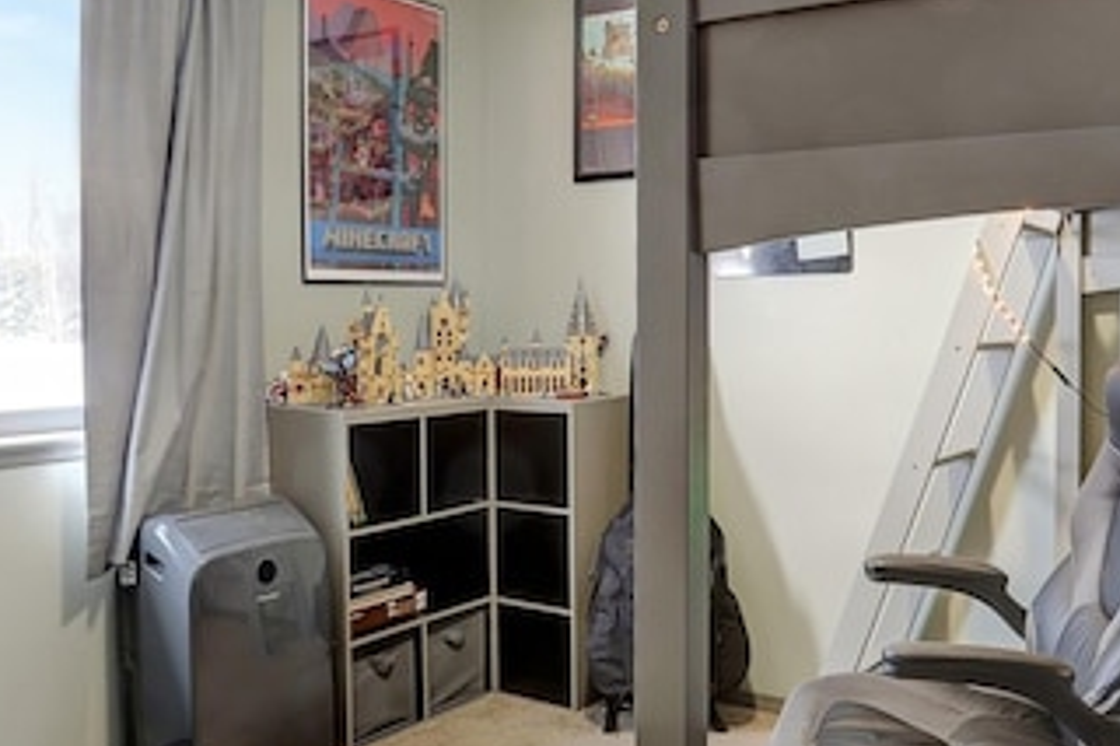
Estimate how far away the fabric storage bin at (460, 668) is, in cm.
318.8
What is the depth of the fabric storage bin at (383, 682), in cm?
295.7
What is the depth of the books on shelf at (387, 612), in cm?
295.5
